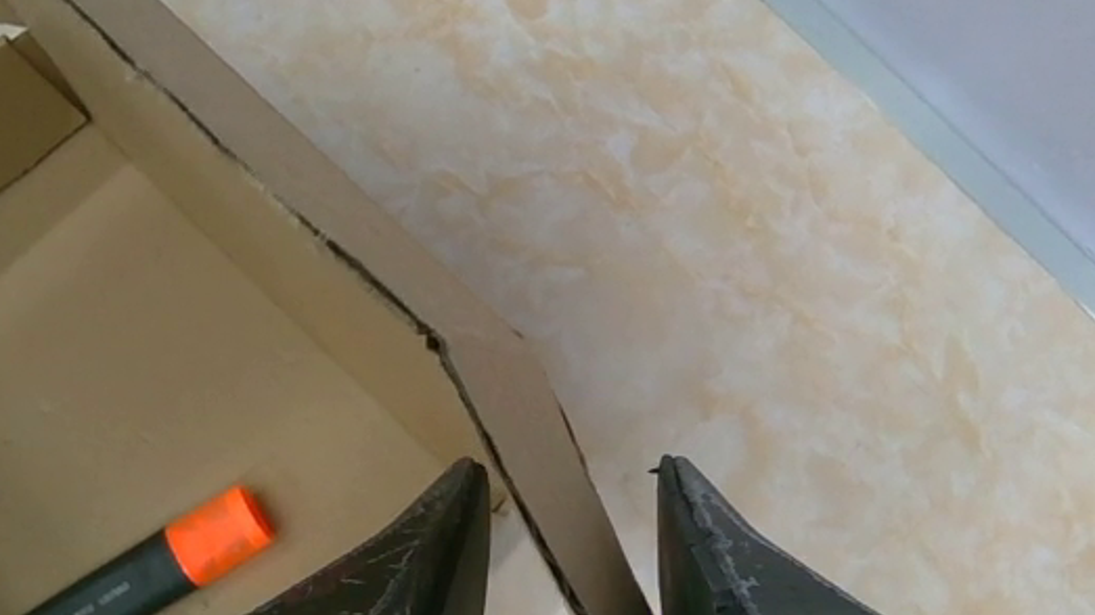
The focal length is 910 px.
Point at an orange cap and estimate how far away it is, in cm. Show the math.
Location: (222, 530)
Edge pixels: (176, 562), (258, 511)
Size in the image = sqrt((258 - 176)^2 + (562 - 511)^2) = 97 px
Physical size ≈ 3.5 cm
Distance from the camera = focal length * physical size / size in the image = 910 * 3.5 / 97 = 32.8 cm
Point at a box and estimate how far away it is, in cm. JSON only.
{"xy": [88, 316], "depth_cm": 37.8}
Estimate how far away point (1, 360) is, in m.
0.37
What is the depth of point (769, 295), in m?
0.40
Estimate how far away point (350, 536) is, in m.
0.37
